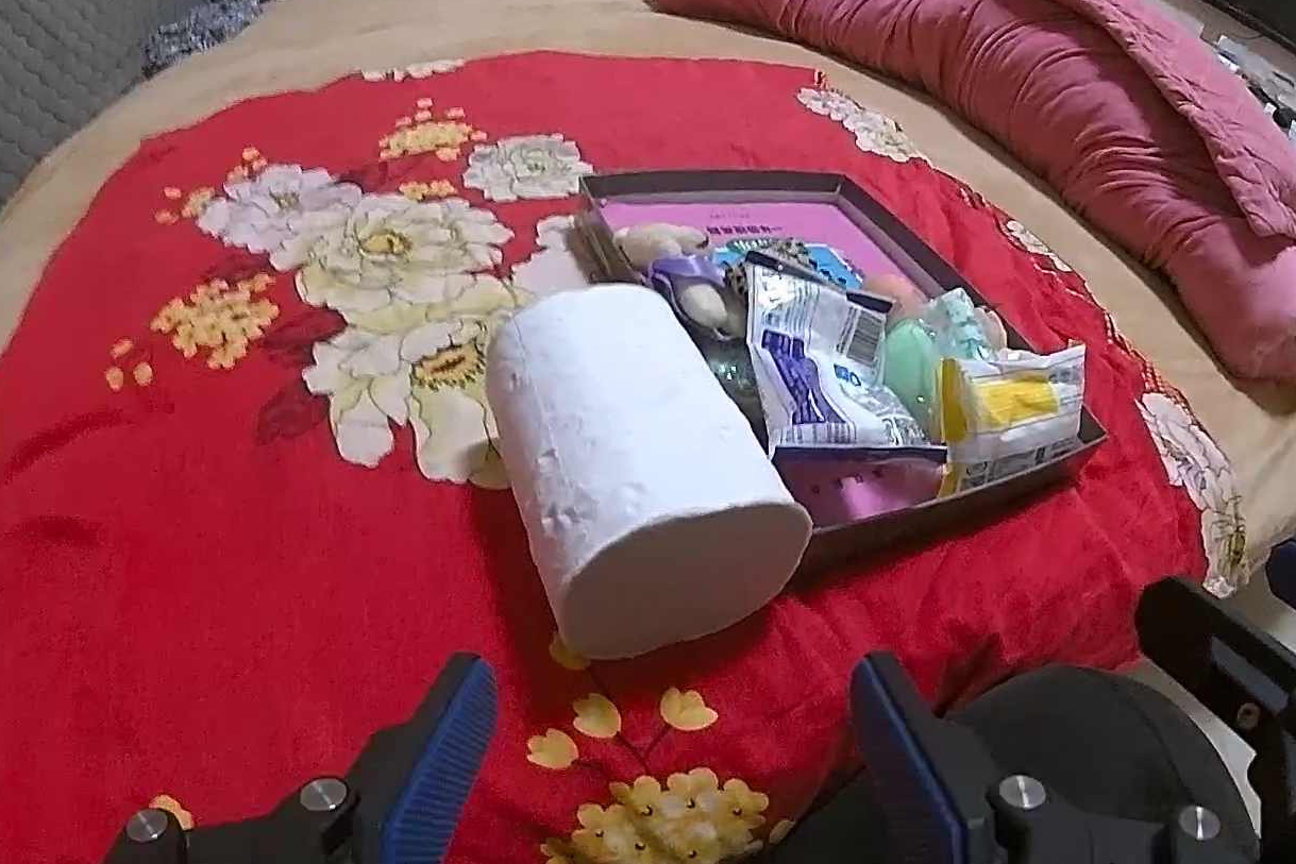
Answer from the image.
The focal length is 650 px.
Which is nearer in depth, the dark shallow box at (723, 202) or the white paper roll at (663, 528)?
white paper roll

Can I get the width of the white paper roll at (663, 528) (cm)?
8.1

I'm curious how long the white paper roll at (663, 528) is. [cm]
14.2

